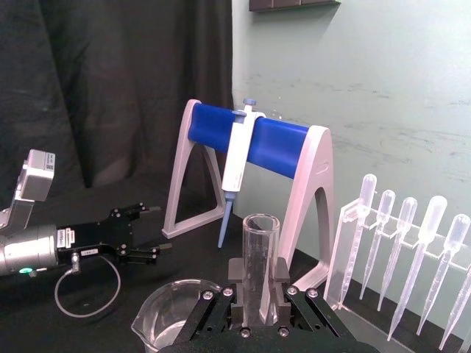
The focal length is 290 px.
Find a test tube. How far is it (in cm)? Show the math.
Pixel: (260, 264)
Edge pixels: (244, 270), (275, 270)
Apparent size = 275 - 244 = 31 px
True size ~ 1.5 cm
Distance = focal length * true size / apparent size = 290 * 1.5 / 31 = 14.0 cm
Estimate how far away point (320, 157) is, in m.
0.36
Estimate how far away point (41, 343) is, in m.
0.38
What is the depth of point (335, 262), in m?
0.37
